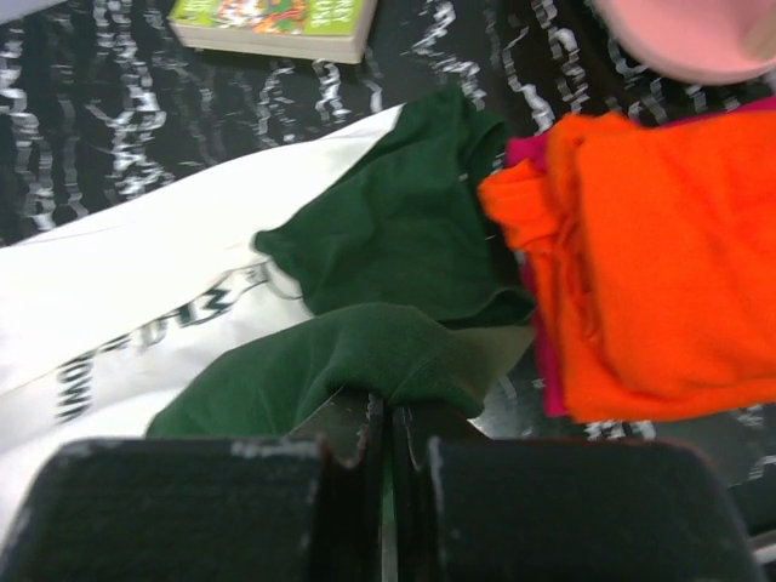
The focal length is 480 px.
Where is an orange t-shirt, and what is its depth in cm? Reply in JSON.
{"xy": [645, 230], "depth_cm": 29.7}
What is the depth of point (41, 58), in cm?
53.0
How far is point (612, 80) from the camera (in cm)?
45.0
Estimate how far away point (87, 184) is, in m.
0.481
